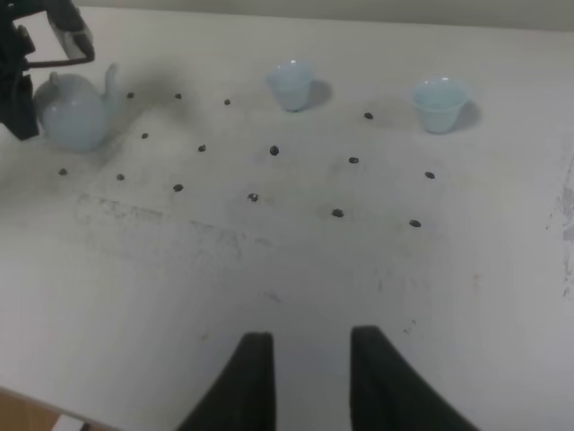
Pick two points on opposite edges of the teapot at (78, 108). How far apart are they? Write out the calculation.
Physical span ~ 8.4 cm
Edge pixels: (74, 74), (84, 151)
Span in the image = sqrt((84 - 74)**2 + (151 - 74)**2) = 78 px
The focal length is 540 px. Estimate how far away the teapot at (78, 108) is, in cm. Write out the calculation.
Distance from the camera = focal length * physical span / span in the image = 540 * 8.4 / 78 = 58.2 cm
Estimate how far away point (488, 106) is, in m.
0.577
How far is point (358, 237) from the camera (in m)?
0.478
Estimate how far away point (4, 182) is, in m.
0.596
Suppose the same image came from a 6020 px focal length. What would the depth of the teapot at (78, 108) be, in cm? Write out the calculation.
Distance from the camera = focal length * physical span / span in the image = 6020 * 8.4 / 78 = 648.3 cm
